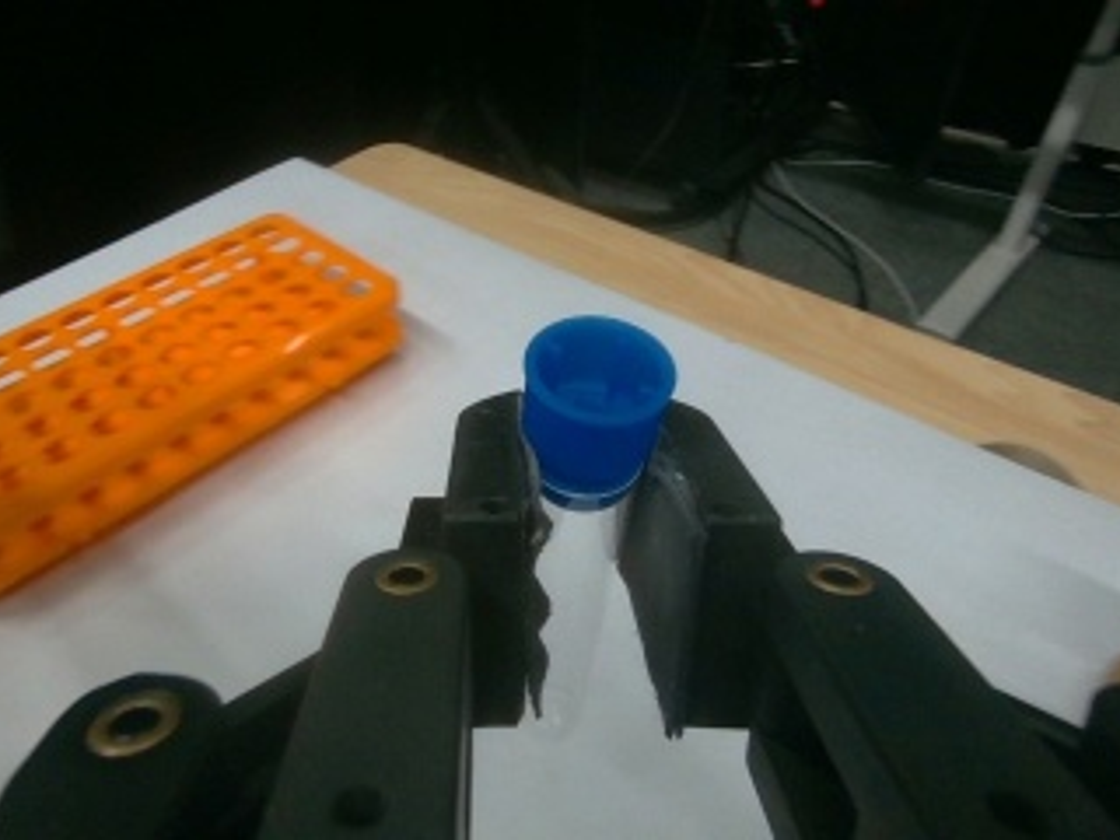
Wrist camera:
range to the orange rack: 13 inches
camera range to the blue cap at (600, 365): 3 inches
